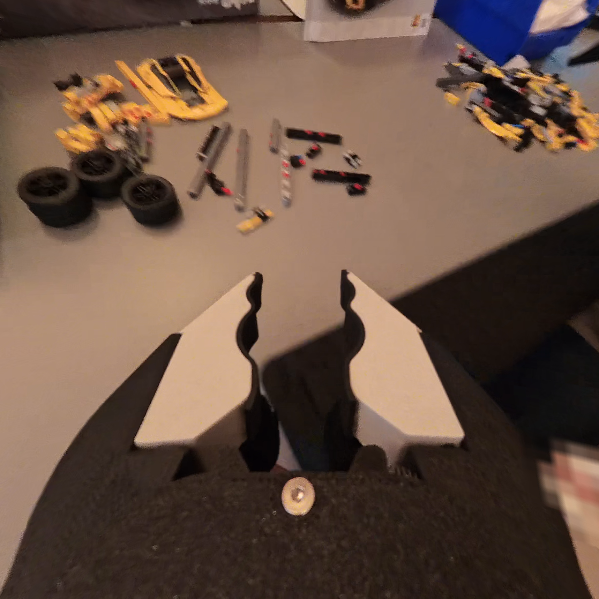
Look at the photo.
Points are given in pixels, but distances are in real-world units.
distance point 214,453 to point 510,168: 51.4 centimetres
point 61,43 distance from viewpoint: 35.2 centimetres
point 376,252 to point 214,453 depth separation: 23.0 centimetres
